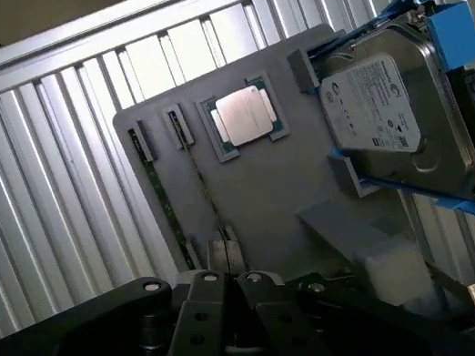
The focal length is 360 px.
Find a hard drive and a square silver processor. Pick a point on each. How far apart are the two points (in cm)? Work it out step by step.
Hard drive: pixel (386, 93), depth ≈ 20.7 cm
Square silver processor: pixel (243, 116), depth ≈ 29.8 cm
Gap across the image ≈ 7.2 cm
Depth gap = 29.8 - 20.7 = 9.1 cm
Total distance = √(gap across the image² + depth gap²) = √(7.2² + 9.1²) = 11.6 cm
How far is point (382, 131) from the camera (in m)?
0.228
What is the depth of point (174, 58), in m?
0.318
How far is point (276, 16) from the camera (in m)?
0.316
